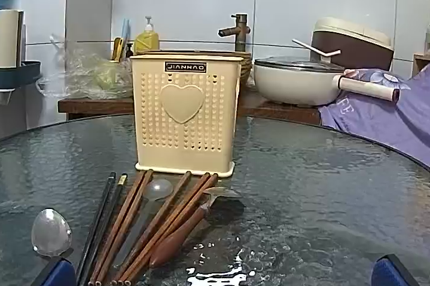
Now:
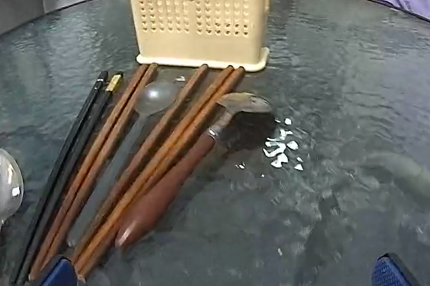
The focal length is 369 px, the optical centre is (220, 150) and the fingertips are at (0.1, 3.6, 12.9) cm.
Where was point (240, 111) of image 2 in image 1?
[221, 196]
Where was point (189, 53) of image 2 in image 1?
[176, 163]
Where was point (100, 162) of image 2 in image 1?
[126, 225]
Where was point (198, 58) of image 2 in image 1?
[183, 167]
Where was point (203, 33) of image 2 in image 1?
[187, 148]
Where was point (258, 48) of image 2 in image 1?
[227, 161]
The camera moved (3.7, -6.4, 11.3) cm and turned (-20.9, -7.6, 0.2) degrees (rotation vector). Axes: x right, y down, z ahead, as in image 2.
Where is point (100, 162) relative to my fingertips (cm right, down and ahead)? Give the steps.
Same point in image 1: (126, 225)
Lens distortion: small
Corrected for the turn = (126, 225) rotated by (20.9, 7.6, -0.2) degrees = (178, 89)
Shift in x = 178 - 100 = 78 px
Pixels from centre = 178 - 220 = -42 px
Depth = (focal length * move right - pixels from centre * move ahead) / shift = (369 * 3.7 - (-42) * 11.3) / 78 = (1365.3 - (-474.6)) / 78 = 1839.9 / 78 = 23.6 cm
Right of the camera: about -8.0 cm
Down from the camera: about 0.8 cm
From the fingertips = (right, down, depth) - fingertips = (-8.0, 0.8, 23.6) - (0.1, 3.6, 12.9) = (-8.1, -2.8, 10.7) cm
Would closing now pinch that exact spot? no
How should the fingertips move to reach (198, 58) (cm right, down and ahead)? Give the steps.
Same point in image 1: (183, 167)
Lens distortion: small
Corrected for the turn = (183, 167) rotated by (20.9, 7.6, -0.2) degrees = (232, 28)
Shift in x = 232 - 198 = 34 px
Pixels from centre = 232 - 220 = 12 px
Depth = (focal length * move right - pixels from centre * move ahead) / shift = (369 * 3.7 - 12 * 11.3) / 34 = (1365.3 - 135.6) / 34 = 1229.7 / 34 = 36.2 cm
Right of the camera: about -2.3 cm
Down from the camera: about -9.2 cm
From the fingertips = (right, down, depth) - fingertips = (-2.3, -9.2, 36.2) - (0.1, 3.6, 12.9) = (-2.4, -12.8, 23.3) cm
Would closing now pinch that exact spot? no
